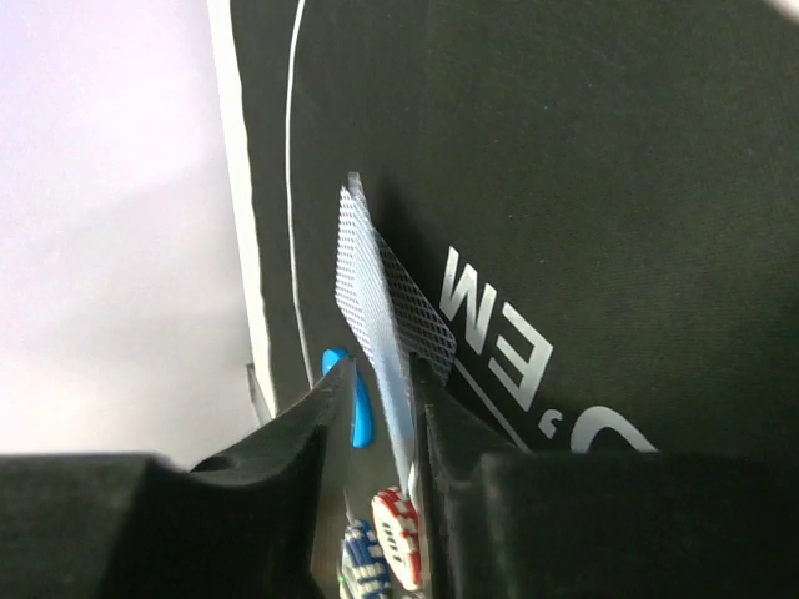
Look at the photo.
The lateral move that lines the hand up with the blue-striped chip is 14 millimeters left.
